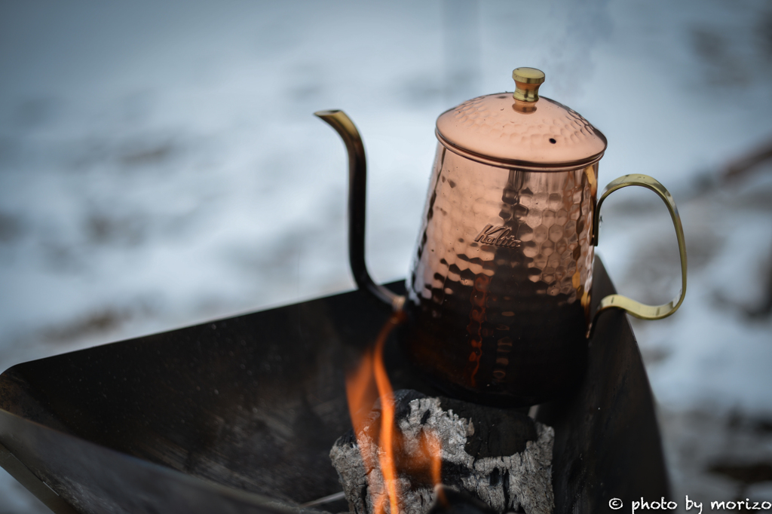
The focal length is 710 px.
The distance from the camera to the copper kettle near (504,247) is 34 cm.
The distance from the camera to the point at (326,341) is 46 cm.
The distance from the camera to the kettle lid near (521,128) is 33 cm.
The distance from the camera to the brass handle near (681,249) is 35 cm.
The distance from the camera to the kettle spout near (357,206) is 41 cm.
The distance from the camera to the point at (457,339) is 37 cm.
